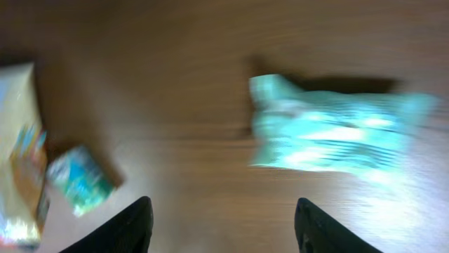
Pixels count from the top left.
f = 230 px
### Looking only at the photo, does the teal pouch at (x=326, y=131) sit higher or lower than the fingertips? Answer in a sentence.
The teal pouch at (x=326, y=131) is higher in the photo.

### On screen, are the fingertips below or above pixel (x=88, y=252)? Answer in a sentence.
In the picture, the fingertips are above pixel (x=88, y=252).

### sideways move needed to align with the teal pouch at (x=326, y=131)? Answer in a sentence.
My estimate is 3.6 in to the right.

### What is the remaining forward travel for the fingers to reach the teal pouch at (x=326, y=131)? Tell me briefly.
The teal pouch at (x=326, y=131): 4.3 in.

